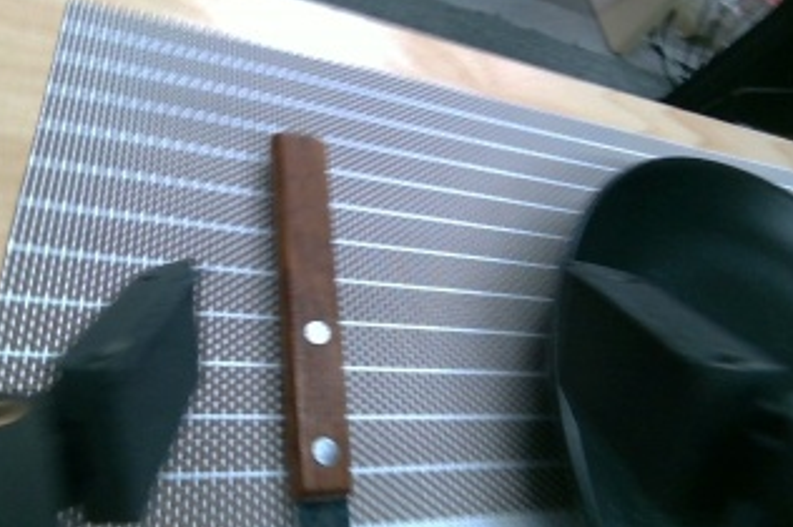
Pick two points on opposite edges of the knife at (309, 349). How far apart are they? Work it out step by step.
Real size ~ 1.3 cm
Edges: (284, 351), (339, 348)
Apparent size = sqrt((339 - 284)**2 + (351 - 348)**2) = 55 px
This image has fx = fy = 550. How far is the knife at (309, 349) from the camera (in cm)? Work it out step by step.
Distance from the camera = focal length * real size / apparent size = 550 * 1.3 / 55 = 13.0 cm
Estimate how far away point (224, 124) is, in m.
0.165
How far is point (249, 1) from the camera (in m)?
0.194
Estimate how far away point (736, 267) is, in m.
0.202
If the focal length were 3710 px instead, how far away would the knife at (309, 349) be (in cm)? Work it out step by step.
Distance from the camera = focal length * real size / apparent size = 3710 * 1.3 / 55 = 87.7 cm
